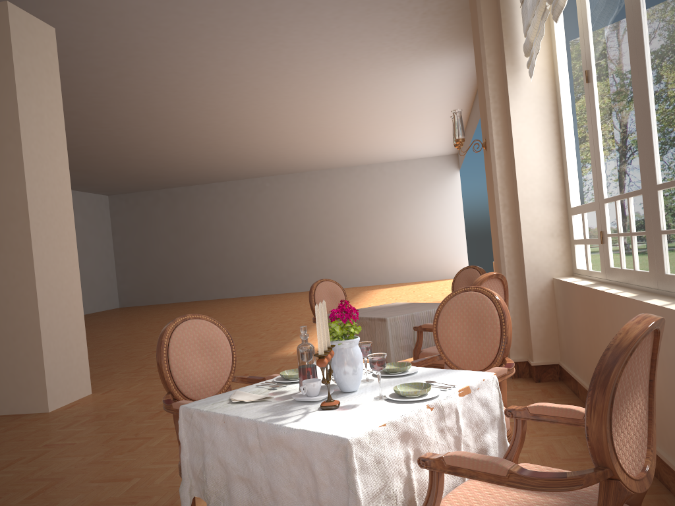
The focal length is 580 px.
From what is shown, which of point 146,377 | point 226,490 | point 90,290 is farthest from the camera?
point 90,290

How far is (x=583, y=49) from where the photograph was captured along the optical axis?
12.0 ft

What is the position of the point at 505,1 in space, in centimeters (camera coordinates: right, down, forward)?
(129, -199, 449)

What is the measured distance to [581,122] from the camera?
3.88 metres

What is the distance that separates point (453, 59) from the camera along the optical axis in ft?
30.0

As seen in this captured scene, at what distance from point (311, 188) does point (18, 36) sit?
1454cm

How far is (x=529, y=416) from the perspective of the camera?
1792mm

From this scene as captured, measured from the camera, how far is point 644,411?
4.82ft

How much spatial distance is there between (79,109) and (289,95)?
3555mm

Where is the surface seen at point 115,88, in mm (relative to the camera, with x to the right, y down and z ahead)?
(-3414, -2633, 8971)

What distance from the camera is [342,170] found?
63.7 feet

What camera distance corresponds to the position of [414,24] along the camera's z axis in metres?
7.56

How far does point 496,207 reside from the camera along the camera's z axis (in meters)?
4.74

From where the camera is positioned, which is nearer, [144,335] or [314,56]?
[314,56]

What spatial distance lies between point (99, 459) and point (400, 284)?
15065mm

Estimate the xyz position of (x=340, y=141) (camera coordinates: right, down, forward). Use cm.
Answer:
(8, -303, 1496)

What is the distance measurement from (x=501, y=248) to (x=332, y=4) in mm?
3740

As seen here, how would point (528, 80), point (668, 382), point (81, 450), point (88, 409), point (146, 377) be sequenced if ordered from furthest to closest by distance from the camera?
point (146, 377), point (88, 409), point (528, 80), point (81, 450), point (668, 382)

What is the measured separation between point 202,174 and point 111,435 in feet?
48.2

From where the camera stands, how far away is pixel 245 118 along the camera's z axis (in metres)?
11.6

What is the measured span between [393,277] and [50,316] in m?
14.7

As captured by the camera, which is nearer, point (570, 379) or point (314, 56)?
point (570, 379)
